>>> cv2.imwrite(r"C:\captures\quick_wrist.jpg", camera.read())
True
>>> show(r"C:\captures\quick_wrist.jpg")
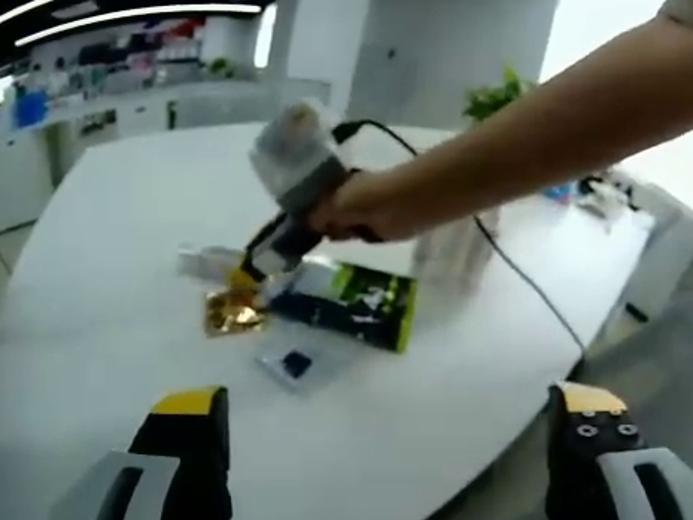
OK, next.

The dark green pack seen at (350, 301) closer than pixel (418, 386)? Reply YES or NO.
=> NO
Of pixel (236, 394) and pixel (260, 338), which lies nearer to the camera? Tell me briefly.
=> Pixel (236, 394), I think.
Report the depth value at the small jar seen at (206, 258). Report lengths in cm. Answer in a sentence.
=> That's 33.7 centimeters.
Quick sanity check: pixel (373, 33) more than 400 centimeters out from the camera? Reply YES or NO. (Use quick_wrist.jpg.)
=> NO
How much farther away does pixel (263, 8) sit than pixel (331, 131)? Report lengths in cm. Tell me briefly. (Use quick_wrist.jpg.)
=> by 345.8 centimeters
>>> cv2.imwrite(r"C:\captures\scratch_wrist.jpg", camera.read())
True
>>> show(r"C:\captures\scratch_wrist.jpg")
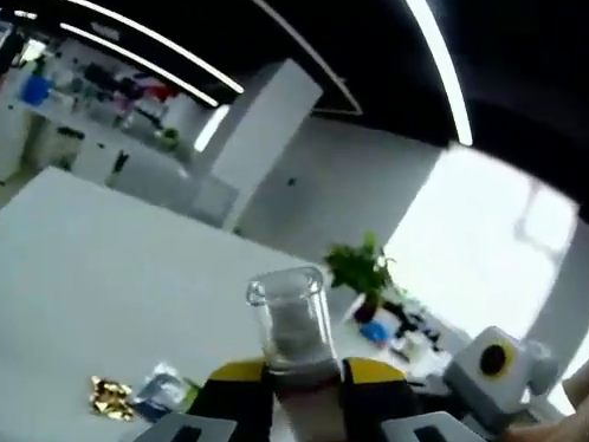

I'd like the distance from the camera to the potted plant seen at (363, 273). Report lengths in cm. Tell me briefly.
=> 104.5 centimeters or so.
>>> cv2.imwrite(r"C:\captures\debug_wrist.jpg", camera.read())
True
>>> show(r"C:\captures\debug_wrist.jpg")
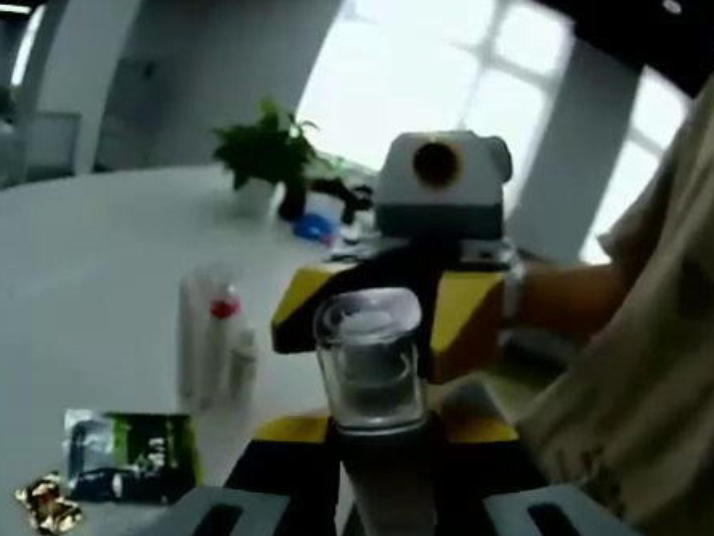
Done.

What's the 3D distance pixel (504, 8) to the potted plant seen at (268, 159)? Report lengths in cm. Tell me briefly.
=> ~224.9 centimeters
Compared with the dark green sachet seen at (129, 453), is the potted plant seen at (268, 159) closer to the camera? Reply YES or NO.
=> NO
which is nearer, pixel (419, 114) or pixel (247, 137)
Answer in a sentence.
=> Pixel (247, 137) is closer to the camera.
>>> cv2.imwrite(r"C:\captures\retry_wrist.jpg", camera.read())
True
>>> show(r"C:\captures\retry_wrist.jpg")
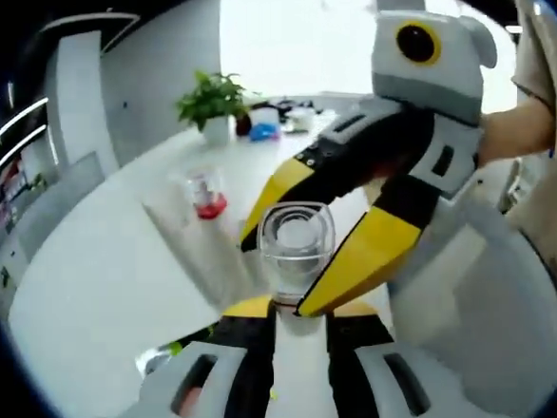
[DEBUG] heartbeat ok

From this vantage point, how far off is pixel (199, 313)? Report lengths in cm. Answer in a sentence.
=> I'd estimate 23.2 centimeters.
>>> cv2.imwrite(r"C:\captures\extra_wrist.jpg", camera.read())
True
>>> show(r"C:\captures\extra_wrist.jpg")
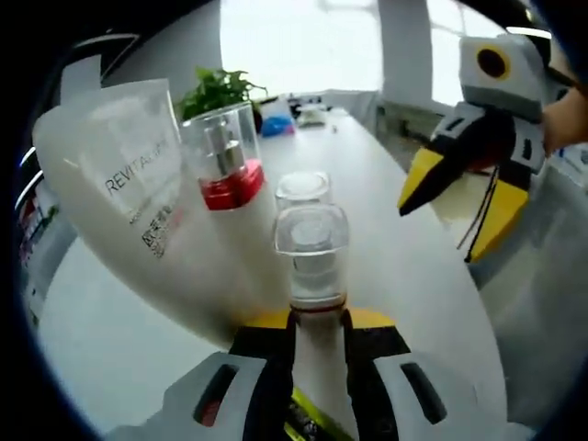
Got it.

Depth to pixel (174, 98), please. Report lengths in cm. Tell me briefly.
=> About 149.5 centimeters.
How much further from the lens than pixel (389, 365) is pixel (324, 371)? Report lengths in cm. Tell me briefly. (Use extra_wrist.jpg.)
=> by 6.9 centimeters
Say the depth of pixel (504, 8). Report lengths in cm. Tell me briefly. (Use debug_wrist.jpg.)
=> 180.8 centimeters from the camera.
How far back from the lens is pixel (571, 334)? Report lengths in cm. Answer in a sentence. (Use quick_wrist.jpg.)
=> Pixel (571, 334) sits about 32.7 centimeters away.
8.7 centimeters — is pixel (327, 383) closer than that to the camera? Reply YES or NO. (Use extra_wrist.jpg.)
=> NO
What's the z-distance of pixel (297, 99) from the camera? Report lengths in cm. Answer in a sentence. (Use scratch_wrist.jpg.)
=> I'd estimate 278.2 centimeters.
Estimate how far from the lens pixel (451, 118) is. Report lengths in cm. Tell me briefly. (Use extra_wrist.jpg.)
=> 11.1 centimeters or so.
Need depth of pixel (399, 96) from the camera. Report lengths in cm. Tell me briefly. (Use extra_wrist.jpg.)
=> Somewhere near 163.7 centimeters.
